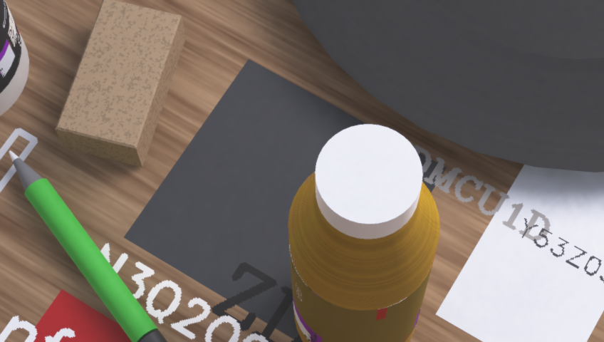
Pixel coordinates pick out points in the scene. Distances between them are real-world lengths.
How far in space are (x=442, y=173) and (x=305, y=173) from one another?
55mm

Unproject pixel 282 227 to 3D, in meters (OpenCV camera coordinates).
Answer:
(-0.008, 0.022, 0.499)

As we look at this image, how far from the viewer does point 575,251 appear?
0.494 metres

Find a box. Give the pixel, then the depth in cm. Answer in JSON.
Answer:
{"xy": [122, 82], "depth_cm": 50.1}

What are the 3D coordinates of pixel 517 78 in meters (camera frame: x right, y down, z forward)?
(0.087, -0.037, 0.512)

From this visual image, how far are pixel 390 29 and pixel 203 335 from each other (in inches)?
5.72

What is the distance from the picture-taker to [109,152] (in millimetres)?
502

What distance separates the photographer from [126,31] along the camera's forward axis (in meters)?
0.509

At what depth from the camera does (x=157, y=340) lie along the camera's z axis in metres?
0.472

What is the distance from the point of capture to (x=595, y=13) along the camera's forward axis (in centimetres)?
52.8

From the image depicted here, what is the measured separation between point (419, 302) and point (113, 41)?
0.169 metres

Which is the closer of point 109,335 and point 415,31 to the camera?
point 109,335

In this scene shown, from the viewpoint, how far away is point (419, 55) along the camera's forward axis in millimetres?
513

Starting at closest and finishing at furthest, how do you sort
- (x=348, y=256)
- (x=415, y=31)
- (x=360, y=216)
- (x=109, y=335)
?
(x=360, y=216) → (x=348, y=256) → (x=109, y=335) → (x=415, y=31)

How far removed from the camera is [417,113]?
19.57 inches

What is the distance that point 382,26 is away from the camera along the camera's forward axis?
1.699 ft

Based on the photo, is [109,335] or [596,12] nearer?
[109,335]

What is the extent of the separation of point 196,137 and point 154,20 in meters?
0.050
